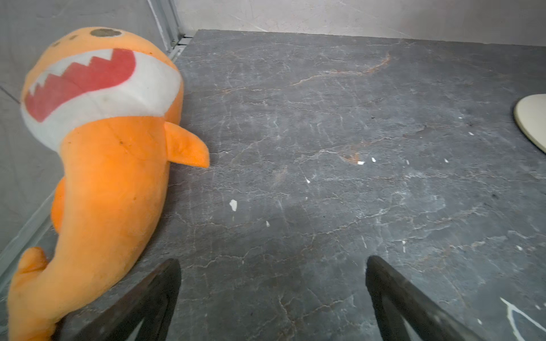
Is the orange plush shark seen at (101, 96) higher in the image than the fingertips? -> Yes.
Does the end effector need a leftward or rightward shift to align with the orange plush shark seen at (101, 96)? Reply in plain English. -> Aligning the TCP with the orange plush shark seen at (101, 96) requires a shift to the left.
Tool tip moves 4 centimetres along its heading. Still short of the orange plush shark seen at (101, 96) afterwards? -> yes
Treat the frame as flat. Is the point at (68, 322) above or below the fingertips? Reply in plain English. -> The point at (68, 322) appears below the fingertips in the frame.
